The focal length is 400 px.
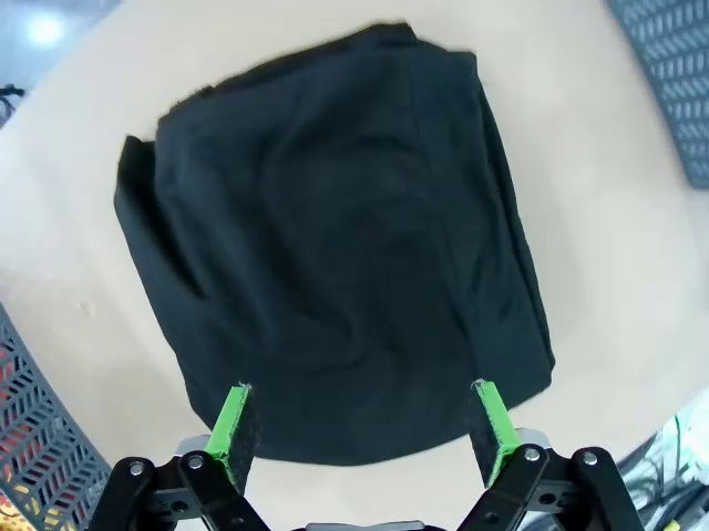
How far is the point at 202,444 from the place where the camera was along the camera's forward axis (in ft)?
0.335

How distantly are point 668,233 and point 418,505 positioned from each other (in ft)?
1.098

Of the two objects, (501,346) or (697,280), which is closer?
(501,346)

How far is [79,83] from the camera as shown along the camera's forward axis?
0.791 feet

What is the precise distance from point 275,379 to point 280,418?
0.033 m

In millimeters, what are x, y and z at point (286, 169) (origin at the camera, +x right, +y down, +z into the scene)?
(-34, -48, 194)

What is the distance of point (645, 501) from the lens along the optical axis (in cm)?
51.4

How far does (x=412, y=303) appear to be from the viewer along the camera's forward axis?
21.0 cm

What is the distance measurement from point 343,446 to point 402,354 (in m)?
0.084

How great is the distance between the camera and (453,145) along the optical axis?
20.1cm

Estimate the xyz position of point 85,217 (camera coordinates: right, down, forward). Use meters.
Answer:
(-0.212, -0.039, 0.265)

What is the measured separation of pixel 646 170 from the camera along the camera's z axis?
260 mm

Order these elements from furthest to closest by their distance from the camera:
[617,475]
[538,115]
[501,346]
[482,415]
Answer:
[538,115]
[501,346]
[482,415]
[617,475]

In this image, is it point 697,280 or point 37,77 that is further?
point 697,280

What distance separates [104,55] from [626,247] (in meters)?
0.444

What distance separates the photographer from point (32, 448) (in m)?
0.240

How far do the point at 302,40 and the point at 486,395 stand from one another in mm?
241

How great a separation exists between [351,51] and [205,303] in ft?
0.505

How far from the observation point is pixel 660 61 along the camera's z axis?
0.704ft

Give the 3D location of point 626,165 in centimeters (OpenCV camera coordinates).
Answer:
(21.6, -8.1, 25.9)

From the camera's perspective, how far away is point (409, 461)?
0.312 metres

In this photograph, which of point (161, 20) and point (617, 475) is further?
point (161, 20)

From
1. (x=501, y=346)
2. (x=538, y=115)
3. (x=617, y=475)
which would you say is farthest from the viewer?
(x=538, y=115)
